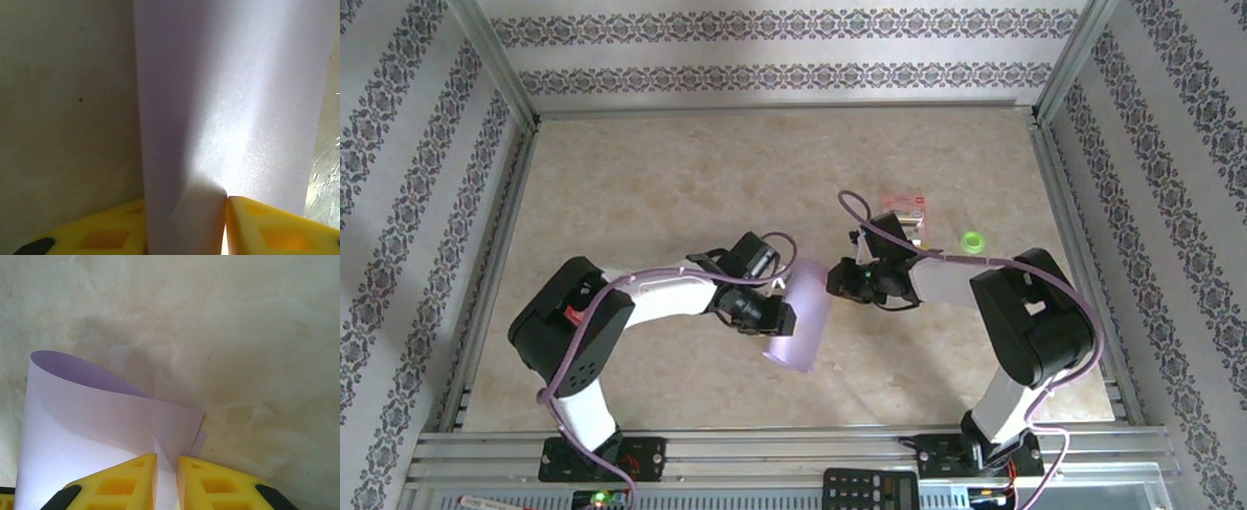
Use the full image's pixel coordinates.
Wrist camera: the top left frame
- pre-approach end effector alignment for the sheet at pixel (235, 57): Right 1.1 cm, then up 4.7 cm.
